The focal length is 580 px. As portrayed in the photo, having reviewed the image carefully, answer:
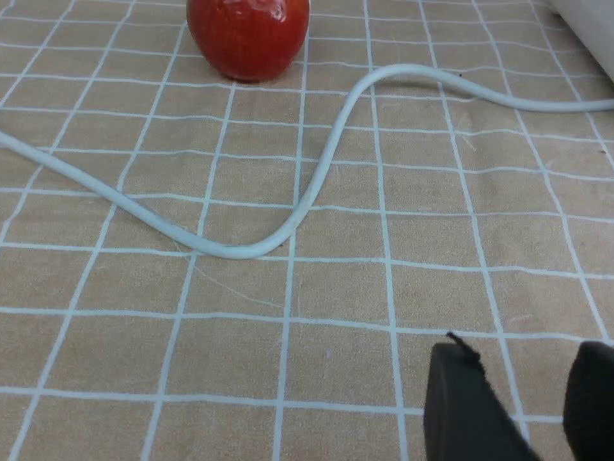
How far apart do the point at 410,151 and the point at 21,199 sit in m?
0.213

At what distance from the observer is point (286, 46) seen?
1.193ft

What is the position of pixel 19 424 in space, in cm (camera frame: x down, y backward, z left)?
(6.7, -19.6, 9.8)

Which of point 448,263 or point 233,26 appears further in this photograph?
point 233,26

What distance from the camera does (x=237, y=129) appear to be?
34.4 cm

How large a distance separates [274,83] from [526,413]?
0.846 feet

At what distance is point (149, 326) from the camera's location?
23.2cm

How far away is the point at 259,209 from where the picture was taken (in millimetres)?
292

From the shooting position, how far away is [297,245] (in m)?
0.276

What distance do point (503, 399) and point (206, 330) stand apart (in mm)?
120

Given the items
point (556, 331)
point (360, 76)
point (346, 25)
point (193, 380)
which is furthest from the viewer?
point (346, 25)

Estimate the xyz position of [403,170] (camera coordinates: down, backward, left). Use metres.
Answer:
(-0.034, -0.331, -0.055)

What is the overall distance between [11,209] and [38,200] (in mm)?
13

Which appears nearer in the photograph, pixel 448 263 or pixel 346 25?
pixel 448 263

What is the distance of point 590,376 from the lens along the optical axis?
11.0 centimetres

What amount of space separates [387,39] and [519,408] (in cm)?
31.3

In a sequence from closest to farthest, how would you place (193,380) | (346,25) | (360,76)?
1. (193,380)
2. (360,76)
3. (346,25)

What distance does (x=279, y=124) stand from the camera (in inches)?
13.85

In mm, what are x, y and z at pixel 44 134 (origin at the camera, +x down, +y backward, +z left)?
(-53, -319, 145)

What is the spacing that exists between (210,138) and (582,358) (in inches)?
10.13

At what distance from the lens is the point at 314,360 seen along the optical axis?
230mm

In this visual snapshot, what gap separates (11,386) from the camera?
0.206 metres
